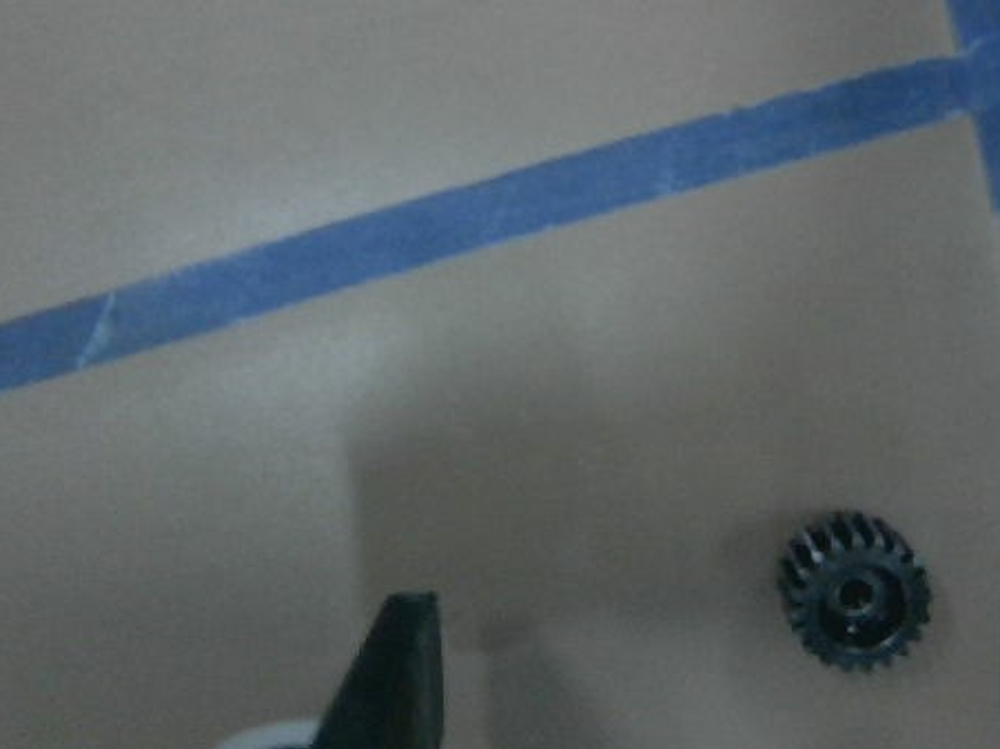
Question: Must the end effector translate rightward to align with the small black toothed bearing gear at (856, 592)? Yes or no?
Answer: Yes

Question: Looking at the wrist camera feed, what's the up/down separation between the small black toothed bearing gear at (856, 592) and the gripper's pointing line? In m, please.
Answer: Up: 0.004 m

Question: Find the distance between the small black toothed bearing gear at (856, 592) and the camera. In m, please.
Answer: 0.160 m

